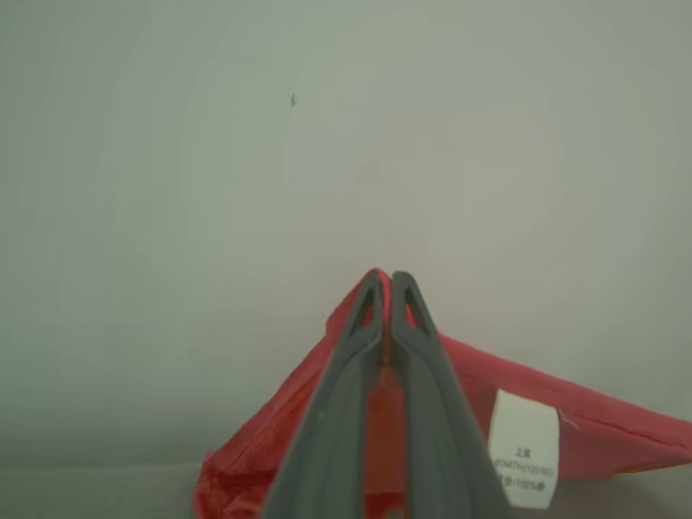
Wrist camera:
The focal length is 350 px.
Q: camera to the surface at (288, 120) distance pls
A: 291 millimetres
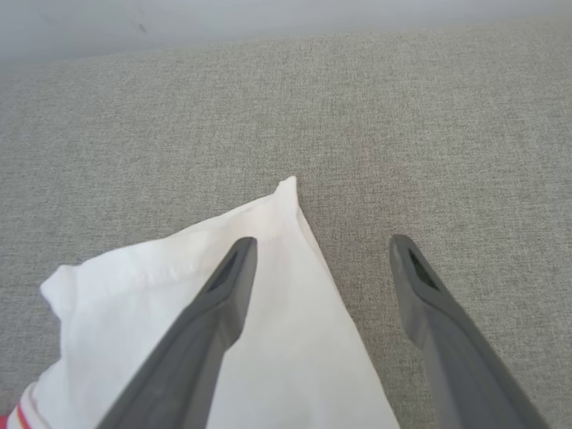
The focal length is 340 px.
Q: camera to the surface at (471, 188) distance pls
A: 145 millimetres
